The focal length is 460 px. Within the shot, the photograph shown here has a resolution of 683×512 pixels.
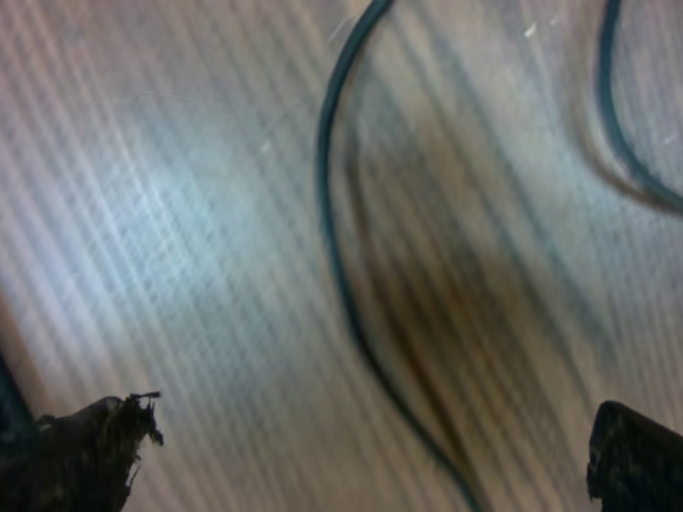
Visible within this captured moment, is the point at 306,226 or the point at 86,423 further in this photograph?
the point at 306,226

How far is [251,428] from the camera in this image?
16.3cm

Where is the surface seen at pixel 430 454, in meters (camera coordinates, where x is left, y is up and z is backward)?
(-0.030, -0.066, -0.152)

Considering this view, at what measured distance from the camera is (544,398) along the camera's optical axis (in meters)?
0.142

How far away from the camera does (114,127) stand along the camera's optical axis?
0.150m

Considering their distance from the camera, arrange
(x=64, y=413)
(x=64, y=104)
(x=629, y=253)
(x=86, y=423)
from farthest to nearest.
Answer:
1. (x=64, y=413)
2. (x=64, y=104)
3. (x=629, y=253)
4. (x=86, y=423)

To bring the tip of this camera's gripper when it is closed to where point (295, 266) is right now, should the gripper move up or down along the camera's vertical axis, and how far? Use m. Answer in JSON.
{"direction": "up", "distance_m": 0.031}

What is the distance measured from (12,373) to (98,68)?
0.375 feet

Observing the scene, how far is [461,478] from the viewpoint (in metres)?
0.152

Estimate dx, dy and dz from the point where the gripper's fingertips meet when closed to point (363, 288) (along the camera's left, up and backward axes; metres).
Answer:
(-0.002, 0.024, -0.050)

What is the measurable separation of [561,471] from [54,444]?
0.142m

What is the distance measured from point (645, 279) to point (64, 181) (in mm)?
185

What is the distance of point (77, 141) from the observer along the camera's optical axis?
15.4 centimetres

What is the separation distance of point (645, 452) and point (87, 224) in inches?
6.52

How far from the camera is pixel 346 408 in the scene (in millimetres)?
155

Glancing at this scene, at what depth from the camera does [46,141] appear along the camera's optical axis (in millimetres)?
156

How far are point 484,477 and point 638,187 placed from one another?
0.338 ft

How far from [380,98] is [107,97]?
8.6 centimetres

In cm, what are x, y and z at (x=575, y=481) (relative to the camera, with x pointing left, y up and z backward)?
(-7.6, -7.3, -14.5)

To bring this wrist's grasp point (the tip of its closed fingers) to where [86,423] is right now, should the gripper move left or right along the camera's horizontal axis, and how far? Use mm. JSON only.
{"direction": "left", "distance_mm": 48}

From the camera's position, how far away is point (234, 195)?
0.483 feet

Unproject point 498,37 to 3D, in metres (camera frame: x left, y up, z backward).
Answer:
(-0.044, 0.061, -0.124)

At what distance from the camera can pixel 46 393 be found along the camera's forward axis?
17.5cm

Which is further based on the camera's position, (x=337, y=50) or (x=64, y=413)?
(x=64, y=413)

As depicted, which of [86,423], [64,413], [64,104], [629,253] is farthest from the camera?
[64,413]

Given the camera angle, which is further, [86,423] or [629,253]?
[629,253]

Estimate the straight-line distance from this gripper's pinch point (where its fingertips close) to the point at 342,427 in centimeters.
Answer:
6.6
